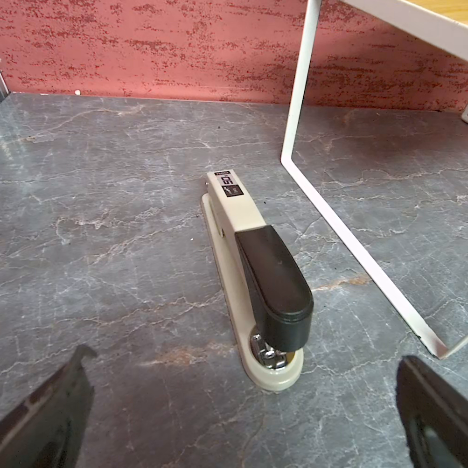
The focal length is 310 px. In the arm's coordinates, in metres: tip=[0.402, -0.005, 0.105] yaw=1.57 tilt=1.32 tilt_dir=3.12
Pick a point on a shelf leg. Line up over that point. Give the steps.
Shelf leg: pixel (355, 249)
Going straight down, the gripper lands at: (227, 455)
Error right in the image ≈ 0.099 m
Error up in the image ≈ 0.126 m
Image right, in the arm's axes = (cos(yaw), sin(yaw)) = (cos(1.57), sin(1.57)) = (0.001, 1.000)
Image up, in the arm's axes = (-sin(yaw), cos(yaw)) = (-1.000, 0.001)
Move = error right × image right + error up × image up = 0.099 × (0.001, 1.000) + 0.126 × (-1.000, 0.001) = (-0.126, 0.099) m
Goal = tip + move = (0.402, -0.005) + (-0.126, 0.099) = (0.276, 0.094) m
Length of the move = √((-0.126)² + 0.099²) = 0.160 m
Lined up before the move (within 0.02 m)? 0.160 ≥ 0.02, so no
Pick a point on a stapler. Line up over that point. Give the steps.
Stapler: pixel (258, 275)
Going straight down, the gripper lands at: (227, 455)
Error right in the image ≈ 0.011 m
Error up in the image ≈ 0.059 m
Image right, in the arm's axes = (cos(yaw), sin(yaw)) = (cos(1.57), sin(1.57)) = (0.001, 1.000)
Image up, in the arm's axes = (-sin(yaw), cos(yaw)) = (-1.000, 0.001)
Move = error right × image right + error up × image up = 0.011 × (0.001, 1.000) + 0.059 × (-1.000, 0.001) = (-0.059, 0.011) m
Goal = tip + move = (0.402, -0.005) + (-0.059, 0.011) = (0.343, 0.006) m
Length of the move = √((-0.059)² + 0.011²) = 0.060 m
Lined up before the move (within 0.02 m)? 0.060 ≥ 0.02, so no
